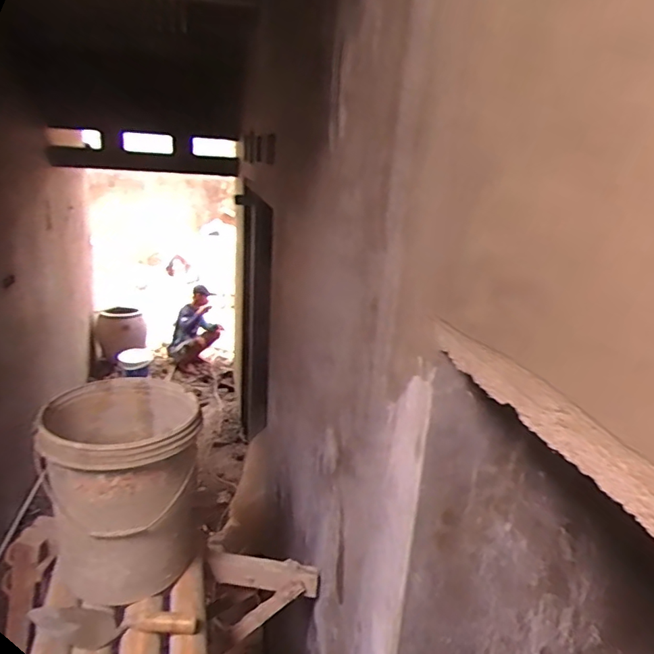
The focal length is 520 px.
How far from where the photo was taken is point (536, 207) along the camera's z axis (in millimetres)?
449

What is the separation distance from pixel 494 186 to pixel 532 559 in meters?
0.573

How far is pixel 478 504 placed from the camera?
0.721 m

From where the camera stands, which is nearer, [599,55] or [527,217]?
[599,55]

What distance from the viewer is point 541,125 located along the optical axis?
437 millimetres

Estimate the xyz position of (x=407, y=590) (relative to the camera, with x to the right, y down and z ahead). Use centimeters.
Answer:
(11.4, 37.4, 73.8)

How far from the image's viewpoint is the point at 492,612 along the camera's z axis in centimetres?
79.1

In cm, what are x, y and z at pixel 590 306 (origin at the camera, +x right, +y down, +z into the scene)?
(19.9, -1.6, 39.2)

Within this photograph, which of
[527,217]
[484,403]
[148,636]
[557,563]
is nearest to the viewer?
[527,217]

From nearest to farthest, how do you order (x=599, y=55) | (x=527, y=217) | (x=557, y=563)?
(x=599, y=55), (x=527, y=217), (x=557, y=563)

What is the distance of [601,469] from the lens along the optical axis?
1.218ft

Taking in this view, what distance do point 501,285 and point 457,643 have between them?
600mm

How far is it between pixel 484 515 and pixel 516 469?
82mm

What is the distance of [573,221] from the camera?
40.8 centimetres

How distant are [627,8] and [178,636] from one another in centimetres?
115.8

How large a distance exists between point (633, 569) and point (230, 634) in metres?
0.916

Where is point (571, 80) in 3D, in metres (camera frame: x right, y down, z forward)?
(0.190, -0.192, 0.403)

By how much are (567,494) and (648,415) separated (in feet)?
1.582

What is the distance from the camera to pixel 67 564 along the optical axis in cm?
103.0

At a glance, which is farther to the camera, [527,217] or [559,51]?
[527,217]

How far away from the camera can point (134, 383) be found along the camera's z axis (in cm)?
124.3

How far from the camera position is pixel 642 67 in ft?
1.130

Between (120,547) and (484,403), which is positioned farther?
(120,547)
